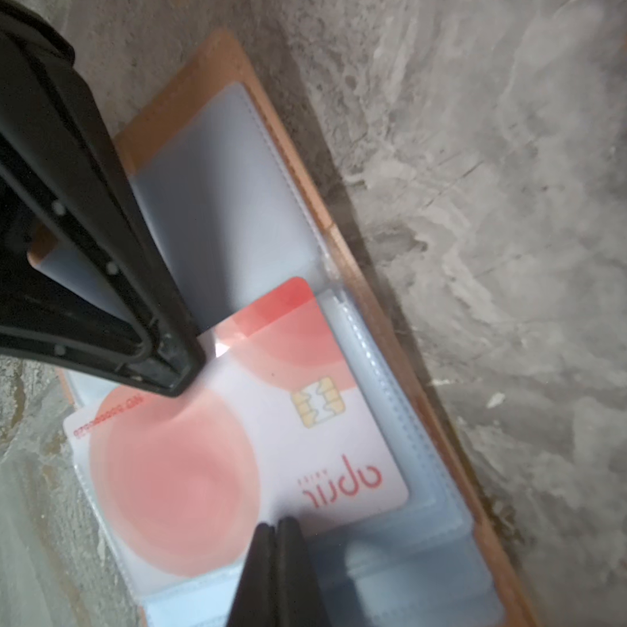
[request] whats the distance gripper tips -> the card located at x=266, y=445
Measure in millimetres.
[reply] 23
